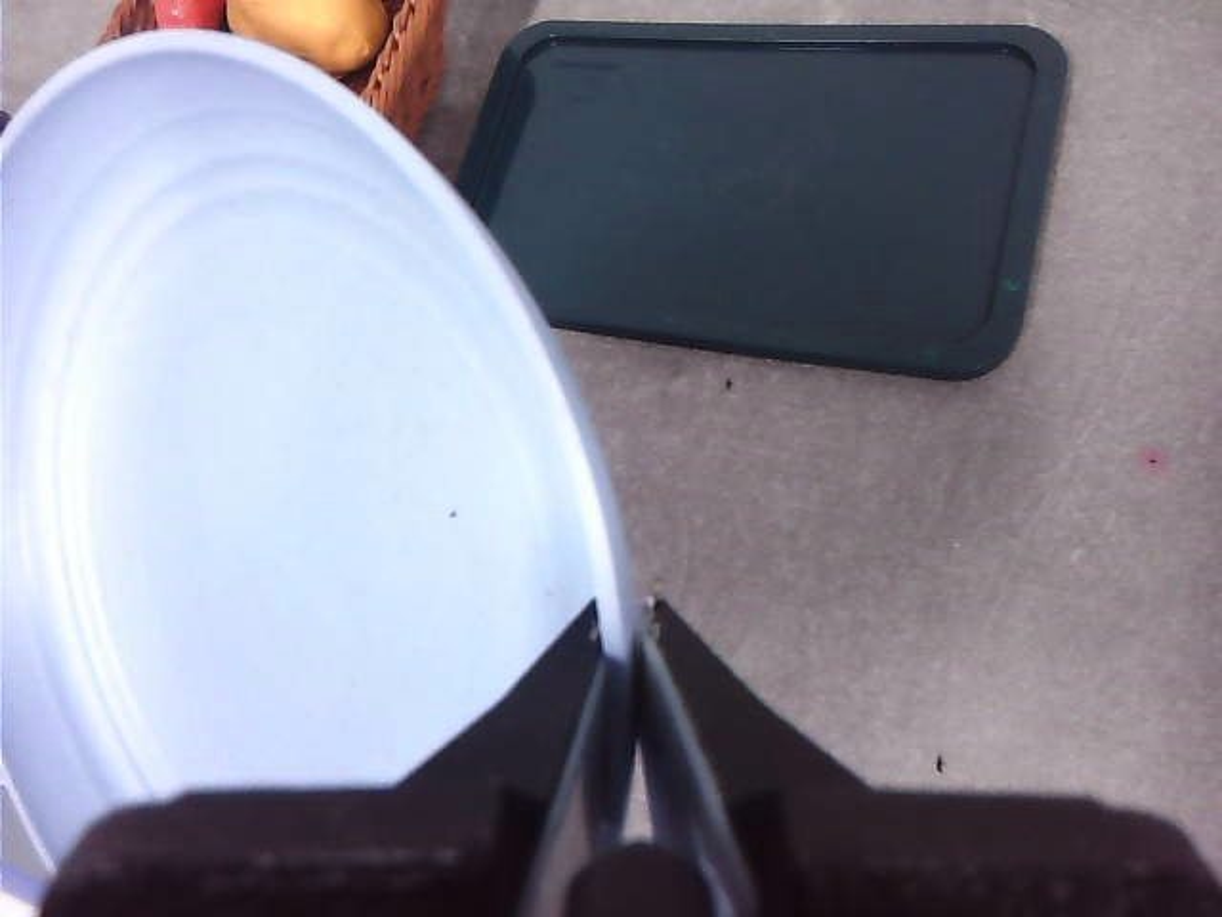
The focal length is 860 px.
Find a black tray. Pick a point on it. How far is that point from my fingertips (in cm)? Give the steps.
Where the fingertips would meet: at (625, 621), depth ≈ 13.4 cm
Black tray: at (795, 191), depth ≈ 38.5 cm
Forward = object depth - fingertip depth = 38.5 - 13.4 = 25.1 cm
Right of the fingertips ≈ 7.5 cm
Down from the fingertips ≈ -14.4 cm
Distance = sqrt(forward^2 + right^2 + down^2) = sqrt(25.1^2 + 7.5^2 + (-14.4)^2) = 29.9 cm
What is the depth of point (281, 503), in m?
0.180
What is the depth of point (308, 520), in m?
0.177
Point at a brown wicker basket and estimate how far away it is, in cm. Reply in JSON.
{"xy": [401, 85], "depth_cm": 39.5}
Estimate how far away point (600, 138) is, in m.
0.425
